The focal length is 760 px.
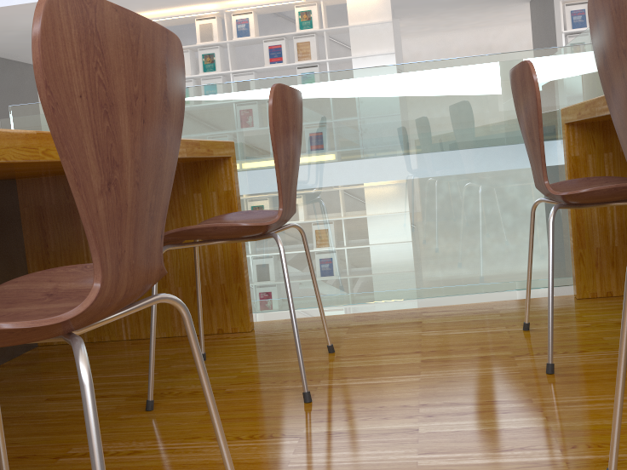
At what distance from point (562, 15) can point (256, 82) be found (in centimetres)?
628

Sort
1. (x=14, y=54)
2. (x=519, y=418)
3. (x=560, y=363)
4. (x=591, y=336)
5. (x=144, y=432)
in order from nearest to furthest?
(x=519, y=418) < (x=144, y=432) < (x=560, y=363) < (x=591, y=336) < (x=14, y=54)

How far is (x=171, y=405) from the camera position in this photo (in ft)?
5.63

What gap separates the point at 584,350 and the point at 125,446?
108 cm

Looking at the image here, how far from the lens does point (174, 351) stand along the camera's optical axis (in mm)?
2248

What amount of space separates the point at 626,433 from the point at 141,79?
1.00 meters

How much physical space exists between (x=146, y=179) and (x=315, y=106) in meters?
1.64

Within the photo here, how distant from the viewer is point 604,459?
47.3 inches

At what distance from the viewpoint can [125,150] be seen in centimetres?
79

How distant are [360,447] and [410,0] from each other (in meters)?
8.40

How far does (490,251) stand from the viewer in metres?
2.45

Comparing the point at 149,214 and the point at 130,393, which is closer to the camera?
the point at 149,214

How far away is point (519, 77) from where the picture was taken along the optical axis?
172 cm

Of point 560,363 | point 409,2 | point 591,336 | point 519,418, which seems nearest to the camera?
point 519,418

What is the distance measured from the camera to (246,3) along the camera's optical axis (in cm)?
836

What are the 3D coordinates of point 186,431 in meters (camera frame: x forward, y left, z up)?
(1.54, 0.26, -0.40)

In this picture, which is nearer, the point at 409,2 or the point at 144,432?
the point at 144,432

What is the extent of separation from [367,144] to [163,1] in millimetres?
6076

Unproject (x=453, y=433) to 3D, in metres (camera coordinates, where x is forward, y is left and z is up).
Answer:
(1.37, -0.25, -0.36)

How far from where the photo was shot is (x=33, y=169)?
1.54 m

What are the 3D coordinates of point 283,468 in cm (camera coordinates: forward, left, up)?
(130, 5, -40)

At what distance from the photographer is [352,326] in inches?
91.9

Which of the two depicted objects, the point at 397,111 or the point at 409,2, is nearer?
the point at 397,111
